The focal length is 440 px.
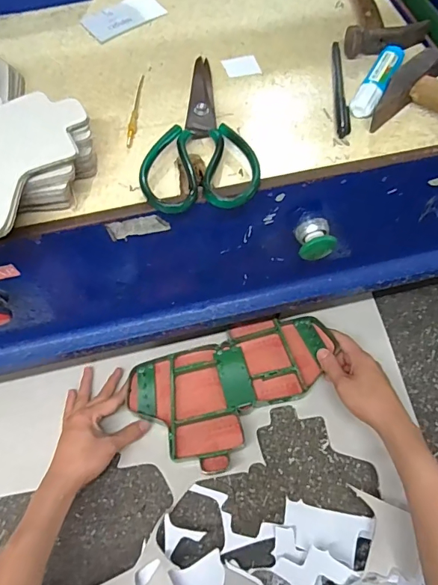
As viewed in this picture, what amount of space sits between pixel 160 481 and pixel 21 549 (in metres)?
0.19

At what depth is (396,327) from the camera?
664mm

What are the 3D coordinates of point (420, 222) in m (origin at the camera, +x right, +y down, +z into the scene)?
(0.226, -0.078, 0.491)

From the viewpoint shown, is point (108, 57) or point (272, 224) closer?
point (272, 224)

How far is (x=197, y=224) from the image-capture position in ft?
1.32

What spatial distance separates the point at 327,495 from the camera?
56.4 cm

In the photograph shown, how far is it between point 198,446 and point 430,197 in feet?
1.31

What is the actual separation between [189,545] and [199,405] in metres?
0.17

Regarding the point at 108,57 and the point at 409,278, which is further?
the point at 409,278

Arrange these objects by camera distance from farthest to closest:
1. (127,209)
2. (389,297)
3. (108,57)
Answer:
(389,297)
(108,57)
(127,209)

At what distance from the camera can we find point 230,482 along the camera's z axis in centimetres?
57.2

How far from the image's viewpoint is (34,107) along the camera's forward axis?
384mm

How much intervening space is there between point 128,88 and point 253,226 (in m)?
0.20

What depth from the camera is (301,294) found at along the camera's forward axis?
21.79 inches

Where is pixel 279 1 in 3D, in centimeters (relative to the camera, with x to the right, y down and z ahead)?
(7.3, -34.8, 52.5)

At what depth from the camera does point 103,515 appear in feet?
1.83

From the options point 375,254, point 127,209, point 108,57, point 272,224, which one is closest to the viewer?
point 127,209

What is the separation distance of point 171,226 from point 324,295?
249mm

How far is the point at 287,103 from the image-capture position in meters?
0.44

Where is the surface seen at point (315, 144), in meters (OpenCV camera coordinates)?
(0.091, -0.140, 0.416)

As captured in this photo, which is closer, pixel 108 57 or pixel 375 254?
pixel 108 57

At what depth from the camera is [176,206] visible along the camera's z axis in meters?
0.37

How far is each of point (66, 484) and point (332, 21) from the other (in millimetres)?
608
